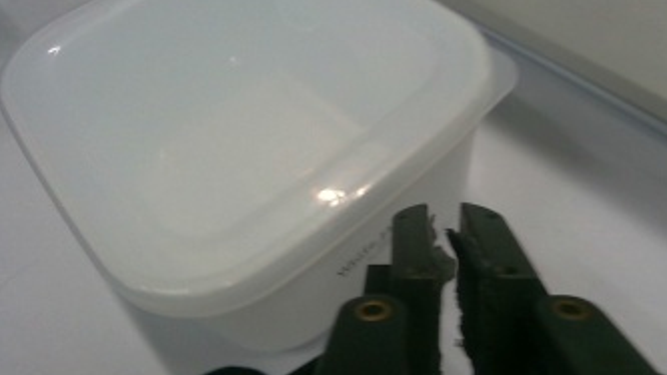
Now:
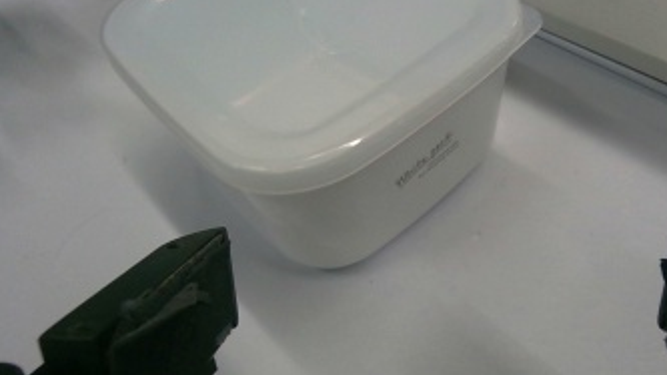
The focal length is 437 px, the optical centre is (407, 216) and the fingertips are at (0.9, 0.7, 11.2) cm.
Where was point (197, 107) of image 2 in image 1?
[97, 201]
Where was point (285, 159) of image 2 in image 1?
[192, 281]
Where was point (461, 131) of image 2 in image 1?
[421, 199]
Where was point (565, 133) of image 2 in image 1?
[548, 179]
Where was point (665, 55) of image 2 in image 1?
out of view
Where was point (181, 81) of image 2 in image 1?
[84, 161]
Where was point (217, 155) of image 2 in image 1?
[118, 275]
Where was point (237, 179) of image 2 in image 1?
[147, 303]
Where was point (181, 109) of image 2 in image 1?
[78, 202]
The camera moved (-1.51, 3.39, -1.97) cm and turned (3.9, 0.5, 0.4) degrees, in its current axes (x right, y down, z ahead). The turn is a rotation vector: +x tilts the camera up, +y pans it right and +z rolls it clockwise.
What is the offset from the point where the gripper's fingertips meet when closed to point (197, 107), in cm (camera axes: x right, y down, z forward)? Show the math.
Same point in image 1: (97, 201)
Lens distortion: small
Without the rotation = (97, 201) rotated by (-3.9, -0.5, -0.4) degrees = (91, 233)
Disparity in y = 233 - 107 = 126 px
Pixels from centre = 233 - 216 = 17 px
Depth = (focal length * move down - pixels from centre * move ahead) / disparity = (437 * 3.39 - 17 * (-1.97)) / 126 = (1481.43 - (-33.49)) / 126 = 1514.92 / 126 = 12.0 cm
Right of the camera = (x - centre x) * depth / focal length = (197 - 407) * 12.0 / 437 = -5.8 cm
Down from the camera = (y - centre y) * depth / focal length = (107 - 216) * 12.0 / 437 = -3.0 cm
From the fingertips = (right, down, depth) - fingertips = (-5.8, -3.0, 12.0) - (0.9, 0.7, 11.2) = (-6.7, -3.7, 0.8) cm
If I closed now, would that point be between the fingertips? no
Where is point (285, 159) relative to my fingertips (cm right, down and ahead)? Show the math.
Same point in image 1: (192, 281)
Lens distortion: small
Without the rotation = (192, 281) rotated by (-3.9, -0.5, -0.4) degrees = (185, 314)
Disparity in y = 314 - 159 = 155 px
Pixels from centre = 314 - 216 = 98 px
Depth = (focal length * move down - pixels from centre * move ahead) / disparity = (437 * 3.39 - 98 * (-1.97)) / 155 = (1481.43 - (-193.06)) / 155 = 1674.49 / 155 = 10.8 cm
Right of the camera = (x - centre x) * depth / focal length = (285 - 407) * 10.8 / 437 = -3.0 cm
Down from the camera = (y - centre y) * depth / focal length = (159 - 216) * 10.8 / 437 = -1.4 cm
From the fingertips = (right, down, depth) - fingertips = (-3.0, -1.4, 10.8) - (0.9, 0.7, 11.2) = (-3.9, -2.1, -0.4) cm
If I closed now, would that point be between the fingertips? no
